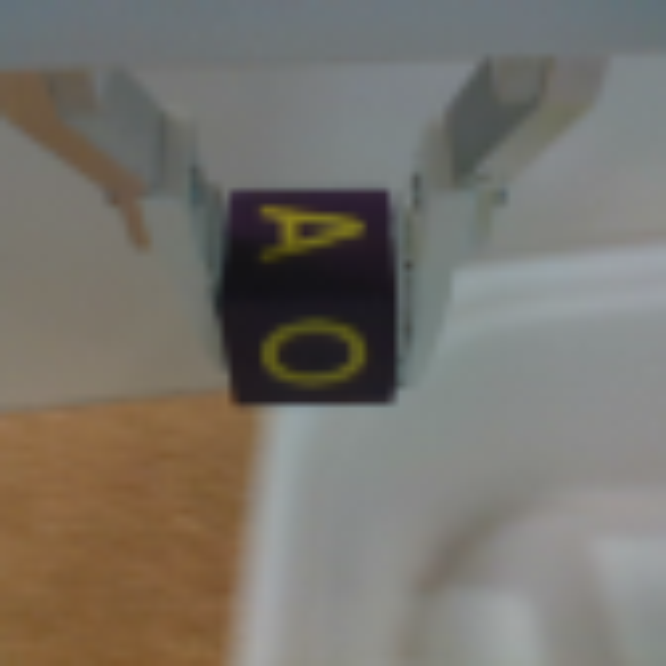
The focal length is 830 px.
Determine whether the point at (233, 416) is positioned farther from the camera than the point at (558, 281). Return a boolean.
true

Let me know the depth of the point at (281, 218). Reply in plain English.
The camera is separated from the point at (281, 218) by 7.1 inches.

How far is the point at (590, 638) from me, looking through this camera? Reply in plain English.
The point at (590, 638) lies at roughly 12.6 inches from the camera.

How far away from the viewer does the point at (598, 646) sit? Reply in plain English.
The image puts the point at (598, 646) at a depth of 12.6 inches.

Is it more than 21 inches from the camera to the point at (582, 503)? Return a boolean.
false

